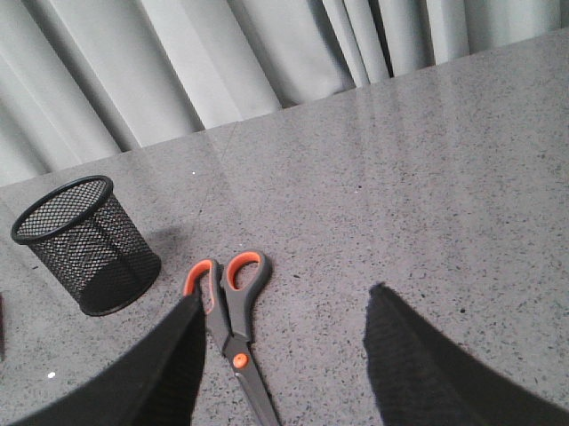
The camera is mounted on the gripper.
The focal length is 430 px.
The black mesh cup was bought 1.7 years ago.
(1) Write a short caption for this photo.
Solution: Scissors and a mesh cup on a counter
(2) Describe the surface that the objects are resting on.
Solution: A speckled grey countertop
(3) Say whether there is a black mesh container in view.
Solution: Yes, there is a black mesh container on the left.
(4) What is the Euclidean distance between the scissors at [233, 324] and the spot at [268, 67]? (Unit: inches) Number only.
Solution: 17.9
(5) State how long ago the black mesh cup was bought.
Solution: 1.7 years ago
